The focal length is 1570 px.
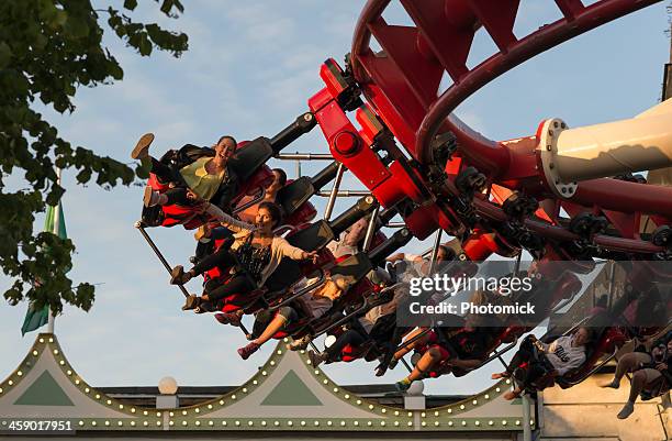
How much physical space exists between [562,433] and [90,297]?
20055 mm

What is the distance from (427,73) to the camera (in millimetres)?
13555

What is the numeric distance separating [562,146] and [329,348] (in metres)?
6.48

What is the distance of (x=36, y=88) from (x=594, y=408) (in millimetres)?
20663

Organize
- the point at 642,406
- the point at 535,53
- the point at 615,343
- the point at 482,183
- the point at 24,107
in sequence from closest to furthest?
the point at 24,107 < the point at 535,53 < the point at 482,183 < the point at 615,343 < the point at 642,406

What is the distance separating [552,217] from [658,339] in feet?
8.94

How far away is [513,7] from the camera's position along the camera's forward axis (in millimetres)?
11805

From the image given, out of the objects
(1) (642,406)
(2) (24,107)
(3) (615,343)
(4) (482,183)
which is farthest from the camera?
(1) (642,406)

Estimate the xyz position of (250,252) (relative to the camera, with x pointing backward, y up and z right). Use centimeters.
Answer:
(-1683, -34, -91)

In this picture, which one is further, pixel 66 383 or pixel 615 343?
pixel 66 383

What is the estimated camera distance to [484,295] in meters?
19.2

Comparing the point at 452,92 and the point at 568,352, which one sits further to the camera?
the point at 568,352

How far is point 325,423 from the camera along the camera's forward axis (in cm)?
2914

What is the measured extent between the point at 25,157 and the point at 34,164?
0.33ft

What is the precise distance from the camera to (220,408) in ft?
96.4

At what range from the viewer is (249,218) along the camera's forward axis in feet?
56.9

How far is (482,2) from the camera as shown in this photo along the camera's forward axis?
1170cm

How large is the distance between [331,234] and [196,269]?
1.50 metres

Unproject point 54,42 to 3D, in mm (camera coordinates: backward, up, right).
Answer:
(-9344, 1057, -1674)

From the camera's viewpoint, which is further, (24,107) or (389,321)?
(389,321)

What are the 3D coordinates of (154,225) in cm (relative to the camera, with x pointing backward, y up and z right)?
(-1652, -6, -191)

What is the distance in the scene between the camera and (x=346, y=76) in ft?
50.3

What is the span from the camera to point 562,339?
19.5 metres
